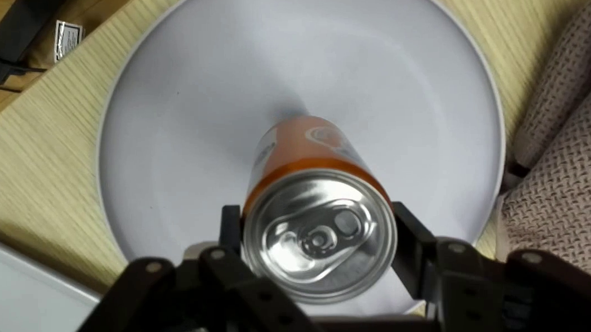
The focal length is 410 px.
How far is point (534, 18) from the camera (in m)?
0.25
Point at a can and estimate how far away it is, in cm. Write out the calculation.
Position in the image: (319, 239)
Endpoints: (243, 209), (391, 209)
Size in the image = 391 - 243 = 148 px
Real size ≈ 5.2 cm
Distance from the camera = focal length * real size / size in the image = 410 * 5.2 / 148 = 14.4 cm
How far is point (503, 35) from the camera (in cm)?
25.7
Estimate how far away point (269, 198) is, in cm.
14.5
